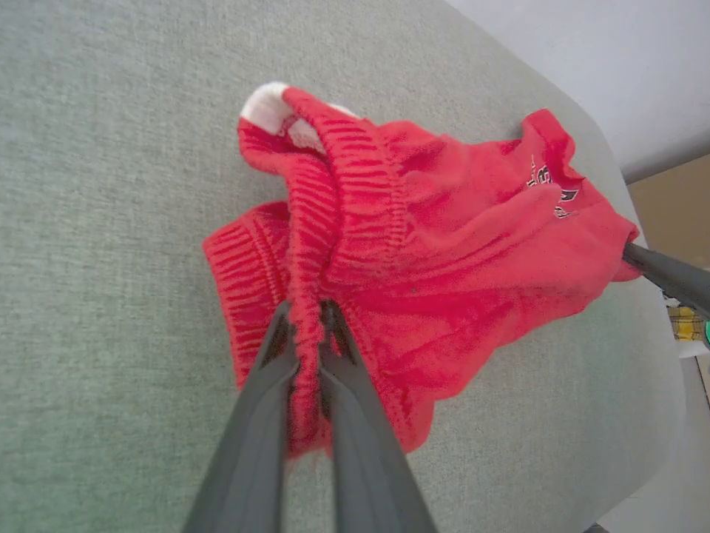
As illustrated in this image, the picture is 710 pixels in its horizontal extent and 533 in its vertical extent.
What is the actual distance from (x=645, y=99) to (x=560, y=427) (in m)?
0.77

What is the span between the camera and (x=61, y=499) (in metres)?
0.09

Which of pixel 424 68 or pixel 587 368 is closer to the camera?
pixel 424 68

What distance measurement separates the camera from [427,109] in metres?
0.22

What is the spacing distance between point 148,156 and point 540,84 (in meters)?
0.37

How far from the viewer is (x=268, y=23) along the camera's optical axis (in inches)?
6.37

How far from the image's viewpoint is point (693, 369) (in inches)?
62.05

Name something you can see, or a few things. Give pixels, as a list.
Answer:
- ribbed elastic waistband (361, 192)

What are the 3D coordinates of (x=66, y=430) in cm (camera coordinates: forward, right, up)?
(9.0, -7.7, -4.4)

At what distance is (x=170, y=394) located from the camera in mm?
107

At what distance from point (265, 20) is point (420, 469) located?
8.54 inches

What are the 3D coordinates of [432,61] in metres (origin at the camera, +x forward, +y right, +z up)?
(0.239, 0.051, 0.135)

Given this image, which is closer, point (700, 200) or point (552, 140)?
point (552, 140)

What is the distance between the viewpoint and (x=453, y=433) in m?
0.18

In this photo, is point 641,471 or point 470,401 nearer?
point 470,401

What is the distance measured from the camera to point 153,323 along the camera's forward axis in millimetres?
107

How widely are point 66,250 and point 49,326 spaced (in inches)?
0.85

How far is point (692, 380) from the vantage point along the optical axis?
1.54m
